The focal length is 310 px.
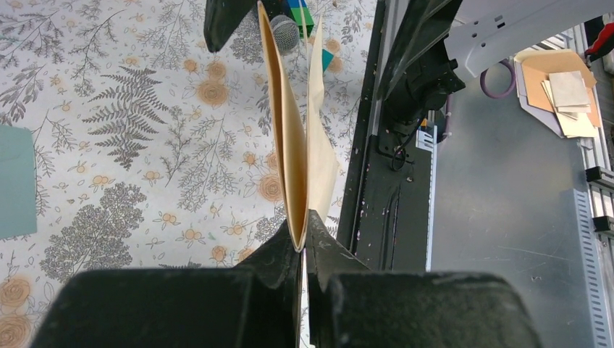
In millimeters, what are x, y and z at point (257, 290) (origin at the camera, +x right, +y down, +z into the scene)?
(-7, 14, 40)

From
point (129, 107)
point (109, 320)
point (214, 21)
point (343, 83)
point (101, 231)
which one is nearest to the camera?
point (109, 320)

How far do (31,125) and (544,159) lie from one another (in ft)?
2.890

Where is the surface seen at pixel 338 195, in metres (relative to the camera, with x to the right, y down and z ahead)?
(0.046, 0.027, 0.477)

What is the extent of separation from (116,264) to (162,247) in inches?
2.04

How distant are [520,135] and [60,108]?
0.804 m

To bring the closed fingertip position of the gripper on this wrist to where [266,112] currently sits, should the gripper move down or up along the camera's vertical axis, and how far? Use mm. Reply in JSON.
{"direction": "up", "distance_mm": 121}

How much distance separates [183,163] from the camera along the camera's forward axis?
0.425m

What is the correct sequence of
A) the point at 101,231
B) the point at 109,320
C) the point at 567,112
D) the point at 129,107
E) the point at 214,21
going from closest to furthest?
the point at 109,320 < the point at 214,21 < the point at 101,231 < the point at 129,107 < the point at 567,112

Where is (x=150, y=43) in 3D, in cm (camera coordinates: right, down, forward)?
(-23.9, -20.3, 46.6)

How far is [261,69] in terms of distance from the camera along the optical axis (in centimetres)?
51.0

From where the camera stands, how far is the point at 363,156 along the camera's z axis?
51.9cm

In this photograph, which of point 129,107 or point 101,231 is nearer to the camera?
point 101,231

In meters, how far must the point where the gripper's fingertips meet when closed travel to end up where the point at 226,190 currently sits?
0.303

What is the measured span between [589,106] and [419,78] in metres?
0.526

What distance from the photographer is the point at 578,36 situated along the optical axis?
865 mm

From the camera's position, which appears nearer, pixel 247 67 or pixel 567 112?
pixel 247 67

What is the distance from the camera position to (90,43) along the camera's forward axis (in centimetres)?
43.9

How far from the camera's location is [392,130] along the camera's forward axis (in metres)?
0.536

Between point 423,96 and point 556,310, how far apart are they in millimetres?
438

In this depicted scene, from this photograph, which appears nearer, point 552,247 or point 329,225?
point 329,225

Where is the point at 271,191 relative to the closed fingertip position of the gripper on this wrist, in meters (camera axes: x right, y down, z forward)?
(-0.052, 0.001, 0.301)

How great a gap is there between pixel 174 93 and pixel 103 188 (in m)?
0.165

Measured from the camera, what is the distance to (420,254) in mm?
484

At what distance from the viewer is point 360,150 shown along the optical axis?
0.522 meters

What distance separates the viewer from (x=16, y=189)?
1.176 ft

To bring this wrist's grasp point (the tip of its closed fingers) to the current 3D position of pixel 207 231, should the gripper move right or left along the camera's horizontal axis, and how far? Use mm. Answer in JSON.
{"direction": "left", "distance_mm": 130}
